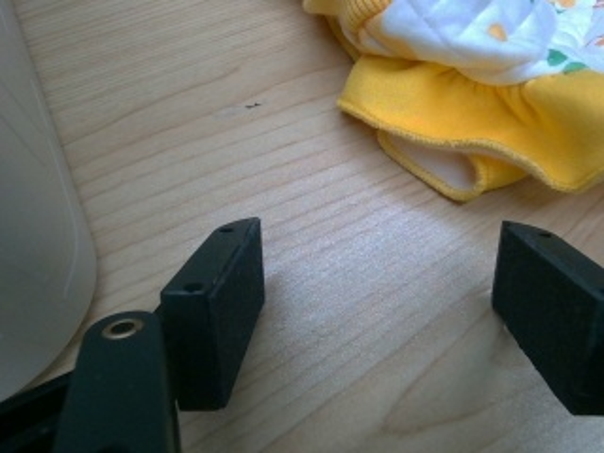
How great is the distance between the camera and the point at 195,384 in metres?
0.069

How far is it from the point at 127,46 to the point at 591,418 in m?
0.191

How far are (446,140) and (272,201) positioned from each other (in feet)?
0.172

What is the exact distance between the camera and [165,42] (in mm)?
164

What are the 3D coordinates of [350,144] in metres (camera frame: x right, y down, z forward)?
(0.016, -0.027, 0.132)

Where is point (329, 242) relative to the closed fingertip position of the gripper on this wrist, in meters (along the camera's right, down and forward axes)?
(-0.012, -0.003, 0.003)

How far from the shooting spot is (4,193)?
8.1cm

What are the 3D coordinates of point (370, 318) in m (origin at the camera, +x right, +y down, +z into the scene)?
(0.018, 0.023, 0.104)

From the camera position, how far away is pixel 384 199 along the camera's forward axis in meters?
0.121

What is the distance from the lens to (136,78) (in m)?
0.154

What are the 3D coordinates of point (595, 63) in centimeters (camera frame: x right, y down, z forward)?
(8.3, -4.6, 10.8)

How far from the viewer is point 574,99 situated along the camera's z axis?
0.095 meters

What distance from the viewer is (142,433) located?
0.048m

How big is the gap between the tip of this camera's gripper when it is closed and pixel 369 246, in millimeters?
3

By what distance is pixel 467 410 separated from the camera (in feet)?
0.299

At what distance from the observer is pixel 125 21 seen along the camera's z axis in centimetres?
17.2

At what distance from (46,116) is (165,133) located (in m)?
0.035

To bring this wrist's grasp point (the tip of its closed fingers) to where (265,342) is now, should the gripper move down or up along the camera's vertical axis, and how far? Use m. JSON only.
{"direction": "down", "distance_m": 0.021}

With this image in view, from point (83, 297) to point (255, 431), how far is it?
2.09 inches

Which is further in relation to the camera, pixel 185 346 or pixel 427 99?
pixel 427 99

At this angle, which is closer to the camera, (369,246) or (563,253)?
(563,253)

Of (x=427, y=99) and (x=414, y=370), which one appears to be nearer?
(x=414, y=370)

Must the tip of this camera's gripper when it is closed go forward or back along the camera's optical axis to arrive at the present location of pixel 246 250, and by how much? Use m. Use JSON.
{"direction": "back", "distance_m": 0.029}

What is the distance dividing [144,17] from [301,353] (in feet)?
0.494

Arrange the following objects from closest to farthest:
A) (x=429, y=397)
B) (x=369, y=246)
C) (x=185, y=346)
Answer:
(x=185, y=346) < (x=429, y=397) < (x=369, y=246)

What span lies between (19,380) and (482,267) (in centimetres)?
11.4

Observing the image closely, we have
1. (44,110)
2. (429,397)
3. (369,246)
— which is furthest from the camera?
(44,110)
